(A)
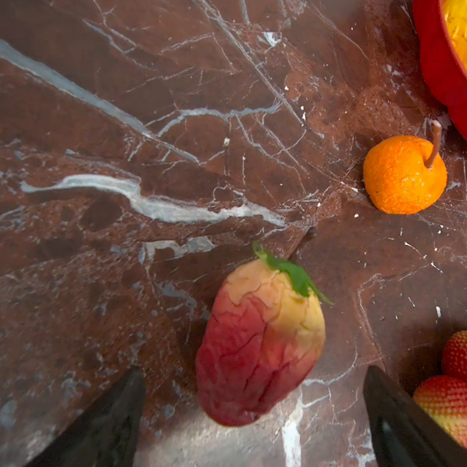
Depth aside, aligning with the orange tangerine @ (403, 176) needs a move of 91mm to the right and 46mm up.
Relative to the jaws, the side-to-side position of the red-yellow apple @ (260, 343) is 3mm to the right.
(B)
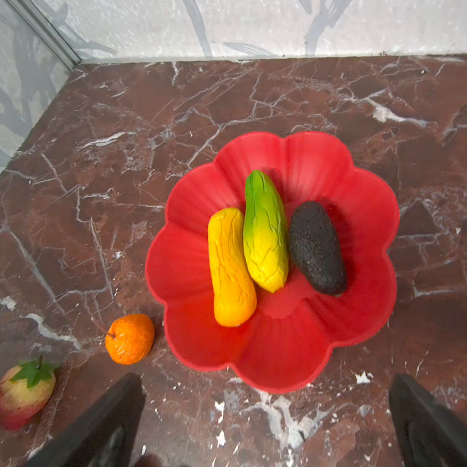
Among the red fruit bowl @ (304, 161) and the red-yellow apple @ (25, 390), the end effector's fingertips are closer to the red fruit bowl.
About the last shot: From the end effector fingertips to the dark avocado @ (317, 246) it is 164mm.
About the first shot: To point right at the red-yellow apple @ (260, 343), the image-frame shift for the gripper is up.
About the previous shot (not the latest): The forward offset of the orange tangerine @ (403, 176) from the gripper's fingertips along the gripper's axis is 91mm.
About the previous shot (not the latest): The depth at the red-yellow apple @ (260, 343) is 95mm.
